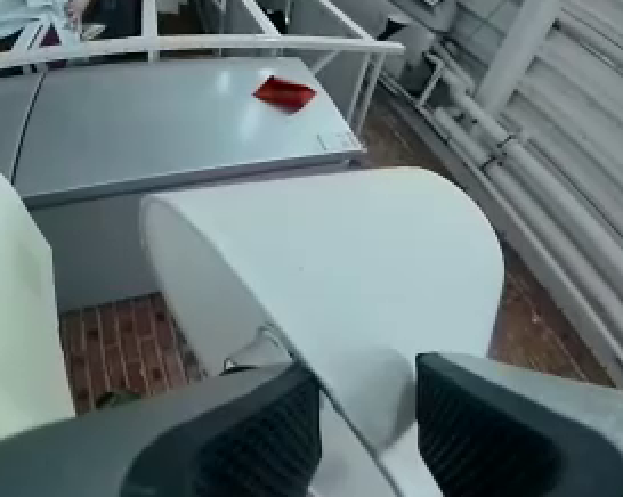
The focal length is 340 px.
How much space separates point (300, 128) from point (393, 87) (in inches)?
63.52

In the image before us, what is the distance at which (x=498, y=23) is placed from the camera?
66.50 inches

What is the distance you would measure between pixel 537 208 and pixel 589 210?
0.428 m

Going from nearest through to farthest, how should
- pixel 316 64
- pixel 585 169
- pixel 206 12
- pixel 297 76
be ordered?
pixel 297 76, pixel 316 64, pixel 585 169, pixel 206 12

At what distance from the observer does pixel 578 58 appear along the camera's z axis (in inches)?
52.09

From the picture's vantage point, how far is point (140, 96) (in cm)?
86.5

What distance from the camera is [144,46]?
3.101 feet

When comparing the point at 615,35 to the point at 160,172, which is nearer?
the point at 160,172

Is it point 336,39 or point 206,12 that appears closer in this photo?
point 336,39

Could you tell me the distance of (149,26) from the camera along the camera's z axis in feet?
3.326

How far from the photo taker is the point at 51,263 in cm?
54.0

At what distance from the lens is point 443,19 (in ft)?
6.125

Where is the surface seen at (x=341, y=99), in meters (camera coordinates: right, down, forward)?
(0.133, -0.727, 1.572)

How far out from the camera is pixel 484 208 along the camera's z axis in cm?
183.5

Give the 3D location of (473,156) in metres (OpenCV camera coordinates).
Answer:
(0.884, -0.493, 1.703)

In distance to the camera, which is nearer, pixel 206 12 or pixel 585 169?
pixel 585 169

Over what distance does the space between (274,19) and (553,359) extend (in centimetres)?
201.6

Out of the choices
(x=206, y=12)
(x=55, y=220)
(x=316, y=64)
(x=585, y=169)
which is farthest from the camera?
(x=206, y=12)

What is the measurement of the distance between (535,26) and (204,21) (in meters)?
2.142

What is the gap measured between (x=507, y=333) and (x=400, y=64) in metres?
1.874

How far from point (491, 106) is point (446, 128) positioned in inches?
13.79

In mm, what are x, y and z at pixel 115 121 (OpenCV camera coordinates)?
(-506, -301, 794)

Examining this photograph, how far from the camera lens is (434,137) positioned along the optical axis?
208.1 cm
